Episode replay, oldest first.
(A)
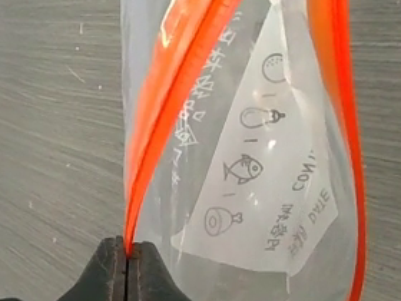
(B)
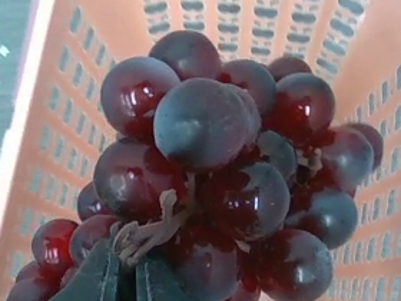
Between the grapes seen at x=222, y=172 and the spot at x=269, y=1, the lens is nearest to the grapes seen at x=222, y=172.
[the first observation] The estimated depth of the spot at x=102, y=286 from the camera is 105 millimetres.
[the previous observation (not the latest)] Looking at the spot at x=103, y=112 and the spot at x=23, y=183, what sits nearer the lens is the spot at x=103, y=112.
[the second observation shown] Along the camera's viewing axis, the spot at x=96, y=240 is 133 millimetres out.
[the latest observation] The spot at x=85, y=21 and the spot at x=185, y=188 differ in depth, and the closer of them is the spot at x=185, y=188.
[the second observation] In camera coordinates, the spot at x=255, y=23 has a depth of 363 millimetres.
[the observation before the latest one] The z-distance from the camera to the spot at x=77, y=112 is 472 millimetres.
